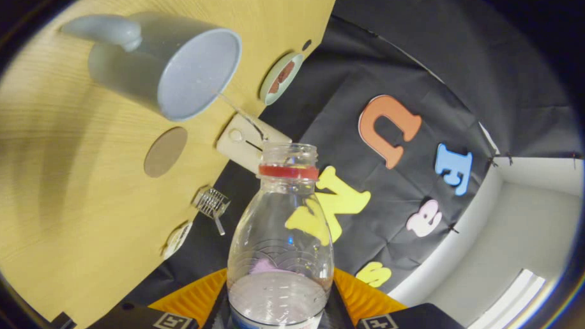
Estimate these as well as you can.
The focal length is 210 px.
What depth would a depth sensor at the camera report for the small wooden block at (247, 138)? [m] 0.483 metres
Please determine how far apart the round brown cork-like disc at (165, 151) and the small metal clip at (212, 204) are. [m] 0.363 metres
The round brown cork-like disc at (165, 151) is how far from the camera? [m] 0.308 metres
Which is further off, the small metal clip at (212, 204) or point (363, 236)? Point (363, 236)
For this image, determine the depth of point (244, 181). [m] 0.840 metres
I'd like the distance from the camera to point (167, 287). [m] 0.812 metres
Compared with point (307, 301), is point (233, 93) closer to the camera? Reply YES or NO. NO
